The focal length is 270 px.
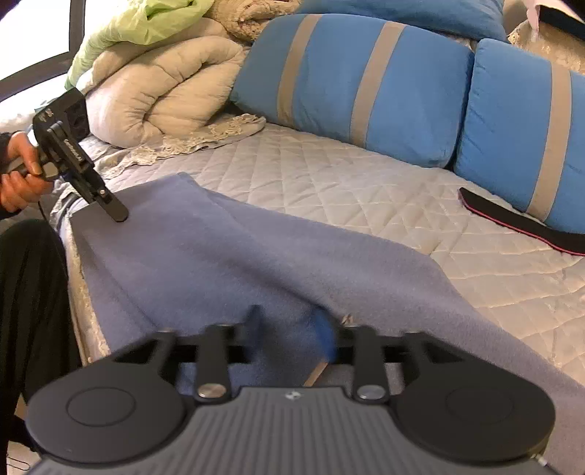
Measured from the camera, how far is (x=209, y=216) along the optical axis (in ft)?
0.73

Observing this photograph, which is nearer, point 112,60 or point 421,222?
point 421,222

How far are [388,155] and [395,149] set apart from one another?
0.066 ft

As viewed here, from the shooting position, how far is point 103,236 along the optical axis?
0.21 metres

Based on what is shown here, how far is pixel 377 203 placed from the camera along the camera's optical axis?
32.8cm

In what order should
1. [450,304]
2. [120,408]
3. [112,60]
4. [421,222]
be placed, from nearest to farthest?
1. [120,408]
2. [450,304]
3. [421,222]
4. [112,60]

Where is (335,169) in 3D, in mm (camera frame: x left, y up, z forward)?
(-74, 131, 435)

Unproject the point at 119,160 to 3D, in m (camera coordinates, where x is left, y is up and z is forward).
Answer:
(0.356, 0.182, 0.465)

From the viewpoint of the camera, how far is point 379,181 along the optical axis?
38.5 centimetres

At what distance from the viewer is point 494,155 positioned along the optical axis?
1.172 feet

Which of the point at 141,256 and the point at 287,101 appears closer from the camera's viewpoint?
the point at 141,256

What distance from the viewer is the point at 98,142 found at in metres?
0.58

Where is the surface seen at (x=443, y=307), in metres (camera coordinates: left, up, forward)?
(-0.086, -0.033, 0.135)

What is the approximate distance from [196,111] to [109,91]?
236 mm

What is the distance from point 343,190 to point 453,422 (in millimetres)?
343

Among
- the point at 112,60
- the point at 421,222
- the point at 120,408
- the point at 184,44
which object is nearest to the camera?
the point at 120,408

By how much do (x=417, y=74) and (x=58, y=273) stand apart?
68.9 centimetres

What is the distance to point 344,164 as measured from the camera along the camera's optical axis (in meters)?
0.46

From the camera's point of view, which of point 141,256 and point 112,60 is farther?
point 112,60

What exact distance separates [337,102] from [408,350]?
563 millimetres

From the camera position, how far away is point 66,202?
38.0cm

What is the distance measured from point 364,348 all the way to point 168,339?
6.3 centimetres

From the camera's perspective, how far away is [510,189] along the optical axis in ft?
1.15
